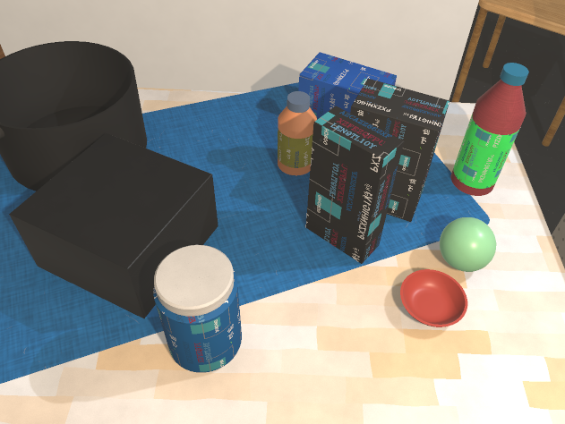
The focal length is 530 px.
How far into the scene is the ball near (467, 244), counting from the camera (centimetres)?
60.4
Please tell me the depth of the bottle near (295, 134) as seen from the camera. Answer in centimetres.
70.1
The point at (499, 139) is how far from the camera (centimetres)?
65.8
Quick check: how far is the ball near (467, 244) from the point at (333, 287) (centimetres)?
16.5
What's the z-distance of the point at (70, 335) from the camera (centimetres)?
58.6
